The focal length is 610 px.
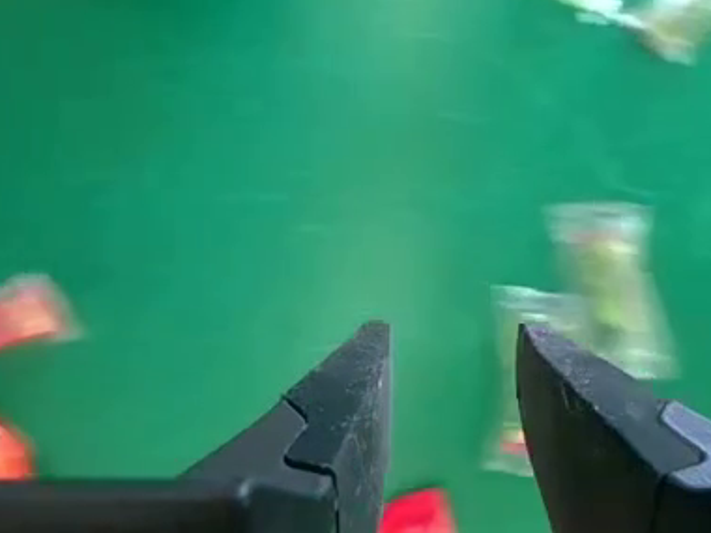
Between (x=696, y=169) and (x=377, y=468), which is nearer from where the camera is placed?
(x=377, y=468)

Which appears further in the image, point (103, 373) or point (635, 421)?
point (103, 373)

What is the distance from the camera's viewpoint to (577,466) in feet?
0.254

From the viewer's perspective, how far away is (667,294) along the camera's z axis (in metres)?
0.254

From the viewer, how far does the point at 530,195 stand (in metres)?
0.273

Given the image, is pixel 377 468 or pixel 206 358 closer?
pixel 377 468

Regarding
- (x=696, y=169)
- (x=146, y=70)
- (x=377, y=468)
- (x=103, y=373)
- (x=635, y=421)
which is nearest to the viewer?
(x=635, y=421)

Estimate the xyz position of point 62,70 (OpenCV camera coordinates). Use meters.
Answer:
(-0.154, -0.104, 0.333)

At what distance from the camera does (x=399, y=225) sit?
0.282 meters

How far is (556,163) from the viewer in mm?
273

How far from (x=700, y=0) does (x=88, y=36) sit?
0.311 m

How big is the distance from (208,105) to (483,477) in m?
0.220

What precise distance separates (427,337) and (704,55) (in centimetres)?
18.5

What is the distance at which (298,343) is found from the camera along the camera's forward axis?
0.281m

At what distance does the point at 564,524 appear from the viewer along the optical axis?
83 mm

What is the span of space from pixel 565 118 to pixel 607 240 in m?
0.061

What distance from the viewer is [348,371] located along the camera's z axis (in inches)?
3.34

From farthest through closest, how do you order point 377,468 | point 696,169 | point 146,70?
1. point 146,70
2. point 696,169
3. point 377,468

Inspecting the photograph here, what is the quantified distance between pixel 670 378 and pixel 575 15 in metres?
0.175

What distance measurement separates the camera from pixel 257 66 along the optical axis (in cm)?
31.1

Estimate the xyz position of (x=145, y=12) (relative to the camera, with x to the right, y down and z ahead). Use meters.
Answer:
(-0.111, -0.135, 0.330)

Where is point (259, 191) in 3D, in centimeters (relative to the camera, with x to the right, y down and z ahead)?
(-4.6, -3.6, 29.8)

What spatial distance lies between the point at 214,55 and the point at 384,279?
14.8 cm
